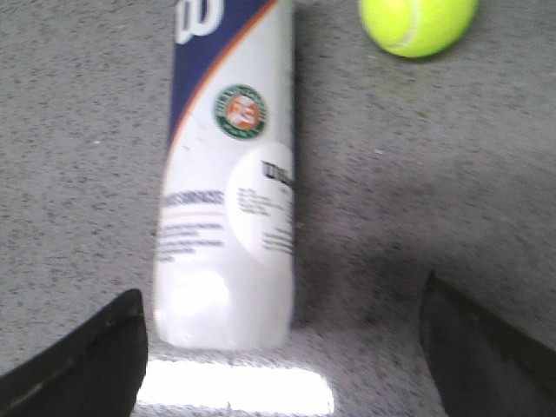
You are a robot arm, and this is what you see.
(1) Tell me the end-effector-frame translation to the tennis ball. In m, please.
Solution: To get to the tennis ball: 0.072 m right, 0.075 m up and 0.165 m forward.
